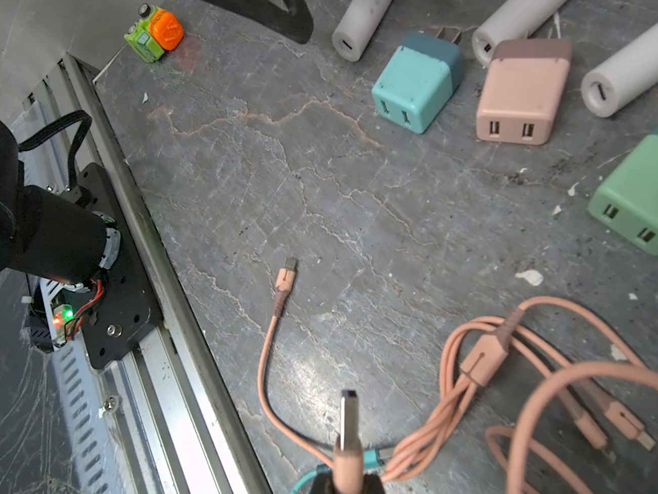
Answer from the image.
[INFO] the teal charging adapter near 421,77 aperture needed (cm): 4.4
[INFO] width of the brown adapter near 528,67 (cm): 4.0
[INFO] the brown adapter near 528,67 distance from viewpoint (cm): 18.3
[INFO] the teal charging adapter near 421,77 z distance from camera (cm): 20.8
